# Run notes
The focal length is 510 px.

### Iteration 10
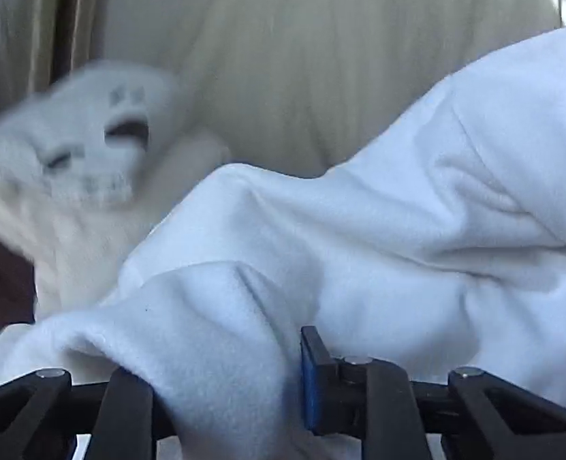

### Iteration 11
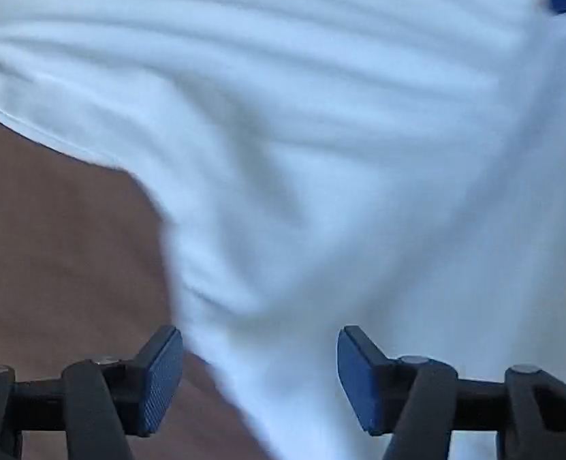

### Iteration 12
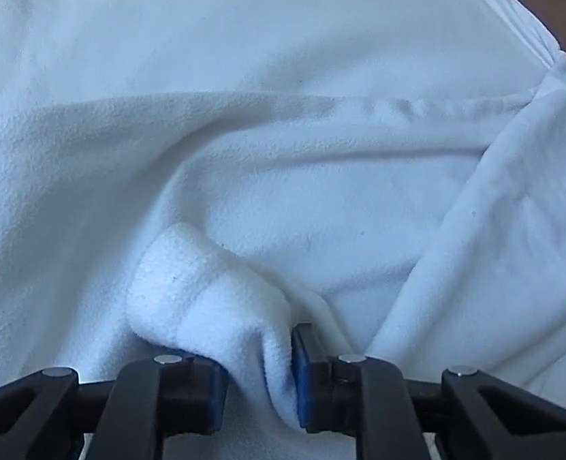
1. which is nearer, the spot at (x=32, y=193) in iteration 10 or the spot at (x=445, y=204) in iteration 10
the spot at (x=445, y=204) in iteration 10
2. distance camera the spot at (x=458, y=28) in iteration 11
36.6 cm
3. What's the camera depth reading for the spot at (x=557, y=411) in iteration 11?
8.3 cm
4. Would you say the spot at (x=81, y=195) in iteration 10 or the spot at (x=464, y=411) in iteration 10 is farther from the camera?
the spot at (x=81, y=195) in iteration 10
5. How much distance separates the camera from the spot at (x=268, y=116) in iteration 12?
20.6 cm
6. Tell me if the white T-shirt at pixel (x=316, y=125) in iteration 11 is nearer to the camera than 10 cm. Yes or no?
no
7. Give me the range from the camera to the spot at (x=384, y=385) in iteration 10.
9.4 cm
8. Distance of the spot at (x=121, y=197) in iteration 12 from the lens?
15.6 cm
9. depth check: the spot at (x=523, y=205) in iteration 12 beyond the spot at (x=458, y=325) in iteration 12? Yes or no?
yes
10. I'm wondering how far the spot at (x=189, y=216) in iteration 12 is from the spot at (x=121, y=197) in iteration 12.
2.5 cm
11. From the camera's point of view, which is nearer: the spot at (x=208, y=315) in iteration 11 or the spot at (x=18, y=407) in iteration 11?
the spot at (x=18, y=407) in iteration 11
